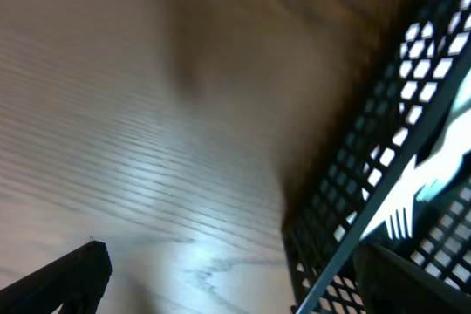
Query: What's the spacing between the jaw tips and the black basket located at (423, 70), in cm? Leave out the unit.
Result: 13.9
